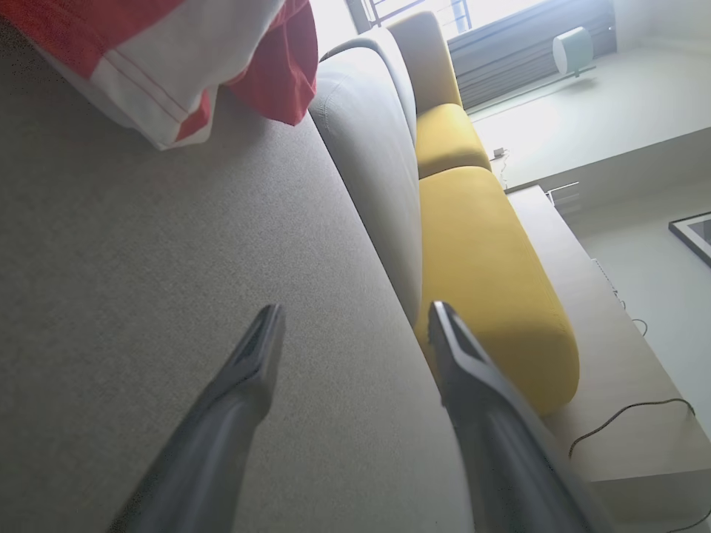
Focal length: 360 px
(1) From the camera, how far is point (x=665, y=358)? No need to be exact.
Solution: The distance between the camera and point (x=665, y=358) comes out to 120 centimeters.
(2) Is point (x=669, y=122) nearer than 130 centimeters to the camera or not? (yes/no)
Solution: No
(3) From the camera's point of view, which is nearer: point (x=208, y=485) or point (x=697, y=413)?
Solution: Measured from the camera, the closer of point (x=208, y=485) and point (x=697, y=413) is point (x=208, y=485).
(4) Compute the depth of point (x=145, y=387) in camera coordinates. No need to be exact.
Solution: Point (x=145, y=387) lies at roughly 15 centimeters from the camera.
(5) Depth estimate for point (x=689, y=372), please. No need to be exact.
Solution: Measured from the camera, point (x=689, y=372) is 113 centimeters away.
